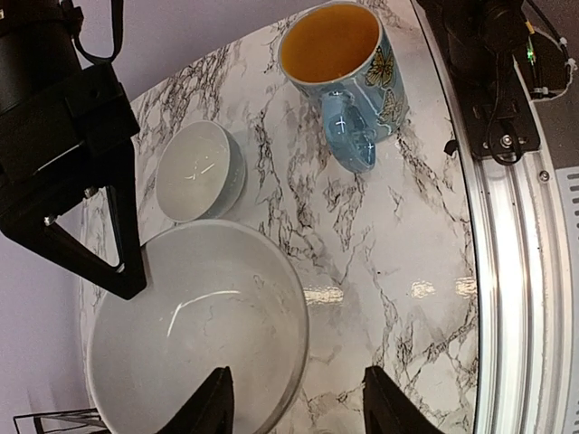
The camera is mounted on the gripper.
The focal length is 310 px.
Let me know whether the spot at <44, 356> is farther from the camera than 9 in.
yes
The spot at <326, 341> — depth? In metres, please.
Roughly 0.281 m.
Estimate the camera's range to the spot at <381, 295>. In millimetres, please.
It's roughly 264 mm from the lens.
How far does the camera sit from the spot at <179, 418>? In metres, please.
It's about 0.061 m away.
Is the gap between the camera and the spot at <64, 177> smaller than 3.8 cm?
no
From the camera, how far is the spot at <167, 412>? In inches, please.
I'd say 4.8 in.
